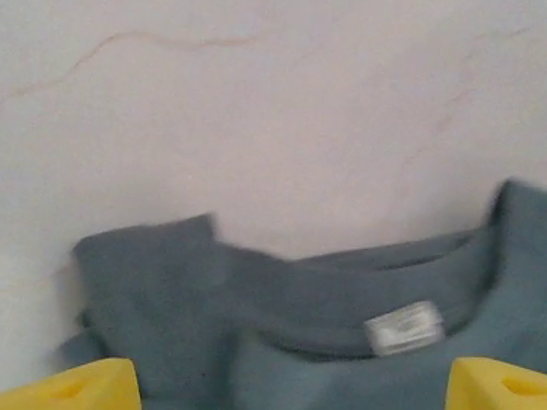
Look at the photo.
The forward offset of the shirt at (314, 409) from the gripper's fingertips along the tool axis is 7cm.
The horizontal and vertical correction to target the shirt is 1cm to the right and 9cm down.
To be in line with the small pale tag, the fingertips should slide 4cm to the right.
The approach-axis offset between the TCP and the small pale tag is 11cm.
